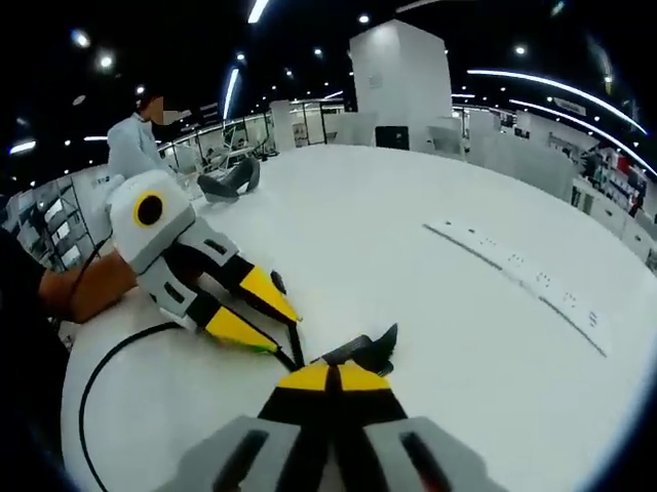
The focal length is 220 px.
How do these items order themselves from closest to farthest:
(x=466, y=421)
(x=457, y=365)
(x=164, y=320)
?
1. (x=466, y=421)
2. (x=457, y=365)
3. (x=164, y=320)

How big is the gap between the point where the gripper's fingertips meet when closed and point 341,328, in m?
0.029

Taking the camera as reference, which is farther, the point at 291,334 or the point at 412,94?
the point at 412,94

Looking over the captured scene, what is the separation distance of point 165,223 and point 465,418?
0.810 ft

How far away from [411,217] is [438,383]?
0.795 feet

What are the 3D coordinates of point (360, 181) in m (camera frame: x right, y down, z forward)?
(0.070, -0.187, 0.483)

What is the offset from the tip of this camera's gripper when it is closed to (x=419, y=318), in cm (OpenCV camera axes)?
(5.7, -1.1, 2.6)

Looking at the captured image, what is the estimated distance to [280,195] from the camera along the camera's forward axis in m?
0.461

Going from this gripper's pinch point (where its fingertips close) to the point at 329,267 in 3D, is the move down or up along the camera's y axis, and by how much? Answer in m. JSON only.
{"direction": "up", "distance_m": 0.049}

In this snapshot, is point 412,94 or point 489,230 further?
point 412,94

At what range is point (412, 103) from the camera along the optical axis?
6.570 ft

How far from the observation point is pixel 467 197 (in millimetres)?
361

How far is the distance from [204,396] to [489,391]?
0.192 metres

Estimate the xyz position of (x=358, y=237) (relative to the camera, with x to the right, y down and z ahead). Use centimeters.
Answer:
(3.4, -3.0, 26.5)

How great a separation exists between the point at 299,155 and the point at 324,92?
569.8 centimetres

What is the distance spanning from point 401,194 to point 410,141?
2.476 metres

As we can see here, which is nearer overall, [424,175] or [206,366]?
[206,366]

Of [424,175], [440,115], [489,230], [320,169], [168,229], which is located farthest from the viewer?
[440,115]

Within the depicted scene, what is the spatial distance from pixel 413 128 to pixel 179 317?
2.916m

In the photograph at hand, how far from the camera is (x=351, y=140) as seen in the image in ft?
4.841

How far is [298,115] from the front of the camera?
518.3cm

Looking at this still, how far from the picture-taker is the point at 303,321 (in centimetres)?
16.6

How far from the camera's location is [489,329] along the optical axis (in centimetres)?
13.0

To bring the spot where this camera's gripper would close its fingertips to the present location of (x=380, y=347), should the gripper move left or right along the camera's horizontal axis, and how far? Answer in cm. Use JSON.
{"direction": "right", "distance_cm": 2.1}

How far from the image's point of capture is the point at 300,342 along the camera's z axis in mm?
149

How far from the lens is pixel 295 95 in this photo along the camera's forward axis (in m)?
4.794

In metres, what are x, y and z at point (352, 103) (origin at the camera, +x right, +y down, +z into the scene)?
(0.348, -2.545, 2.777)
